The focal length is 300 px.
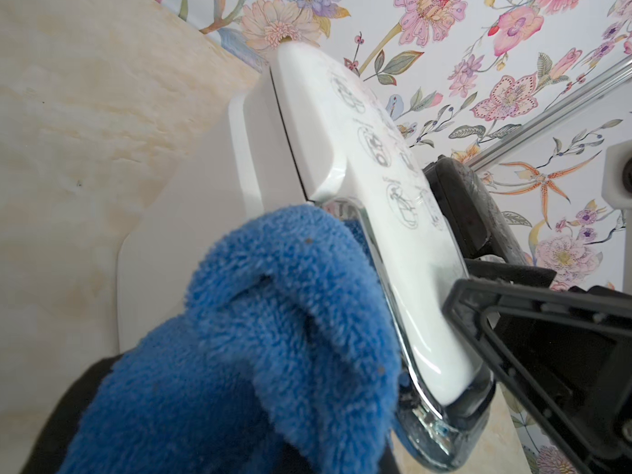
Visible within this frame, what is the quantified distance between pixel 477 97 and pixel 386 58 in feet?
0.893

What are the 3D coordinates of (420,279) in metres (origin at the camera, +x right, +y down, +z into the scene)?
(0.041, 0.015, 0.118)

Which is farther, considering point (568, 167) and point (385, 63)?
point (568, 167)

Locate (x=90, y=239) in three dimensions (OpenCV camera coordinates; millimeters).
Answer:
(-187, 1, 269)

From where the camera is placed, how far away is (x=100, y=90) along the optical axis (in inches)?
13.07

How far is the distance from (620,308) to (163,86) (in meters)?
0.462

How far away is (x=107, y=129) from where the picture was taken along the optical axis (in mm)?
318

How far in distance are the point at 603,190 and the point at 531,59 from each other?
0.680 metres

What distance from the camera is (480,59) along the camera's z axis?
0.613 metres

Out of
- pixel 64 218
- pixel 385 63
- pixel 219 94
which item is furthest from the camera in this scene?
pixel 385 63

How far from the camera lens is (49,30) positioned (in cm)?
32.2

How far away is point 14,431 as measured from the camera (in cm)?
20.2

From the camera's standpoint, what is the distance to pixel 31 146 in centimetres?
26.8

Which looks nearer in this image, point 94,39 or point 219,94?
point 94,39

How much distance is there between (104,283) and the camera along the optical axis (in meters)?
0.262

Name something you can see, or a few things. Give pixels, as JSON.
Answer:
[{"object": "fluffy blue cloth", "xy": [258, 332]}]

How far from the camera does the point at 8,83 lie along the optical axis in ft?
0.908

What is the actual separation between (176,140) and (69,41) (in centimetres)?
13.3
